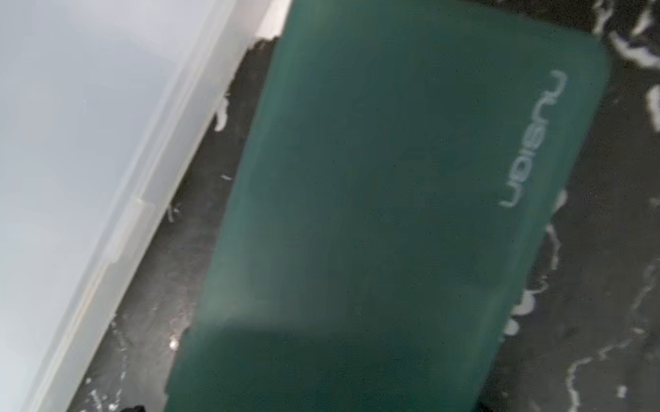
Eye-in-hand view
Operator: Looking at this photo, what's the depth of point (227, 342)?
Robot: ~8.2 cm
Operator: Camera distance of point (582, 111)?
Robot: ~8.0 cm
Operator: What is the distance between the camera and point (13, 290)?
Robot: ~9.1 cm
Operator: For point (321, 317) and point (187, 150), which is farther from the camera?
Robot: Point (187, 150)
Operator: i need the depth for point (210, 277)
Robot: ~8.4 cm
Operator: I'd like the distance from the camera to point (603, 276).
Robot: ~9.9 cm
